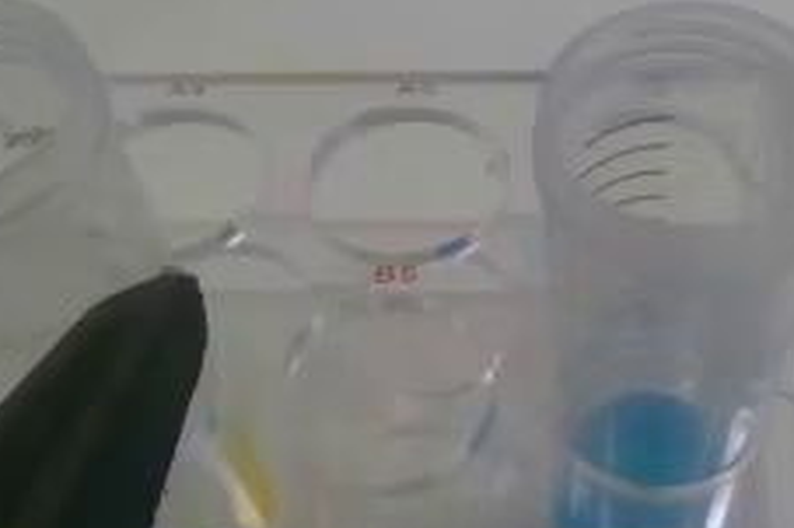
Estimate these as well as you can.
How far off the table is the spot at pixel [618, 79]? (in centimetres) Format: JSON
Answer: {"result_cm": 11.8}
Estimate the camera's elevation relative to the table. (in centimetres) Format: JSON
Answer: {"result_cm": 20.0}
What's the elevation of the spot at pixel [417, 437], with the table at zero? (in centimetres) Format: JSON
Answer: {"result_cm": 3.6}
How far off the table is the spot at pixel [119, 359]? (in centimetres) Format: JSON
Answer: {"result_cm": 11.5}
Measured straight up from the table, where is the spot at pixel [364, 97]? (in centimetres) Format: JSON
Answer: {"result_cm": 0.0}
